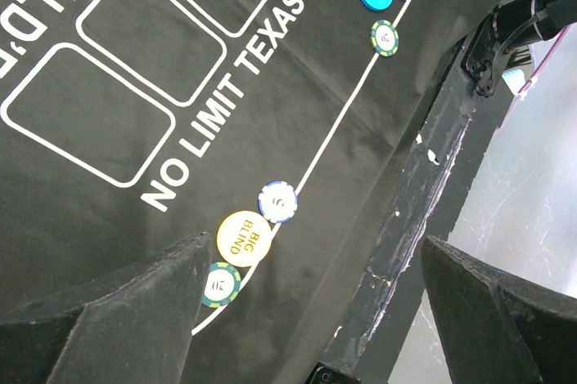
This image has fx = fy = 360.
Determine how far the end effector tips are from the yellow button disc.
Distance is 18.5 cm.
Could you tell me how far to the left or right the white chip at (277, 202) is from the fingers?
Maybe 3.8 cm to the left.
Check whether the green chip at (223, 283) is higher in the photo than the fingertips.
No.
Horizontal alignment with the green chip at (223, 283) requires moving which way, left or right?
The answer is left.
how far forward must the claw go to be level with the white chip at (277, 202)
Roughly 13.2 cm ahead of the tips.
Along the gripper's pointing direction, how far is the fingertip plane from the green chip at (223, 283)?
Close to 6.1 cm.
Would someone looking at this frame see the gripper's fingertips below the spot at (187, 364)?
No.
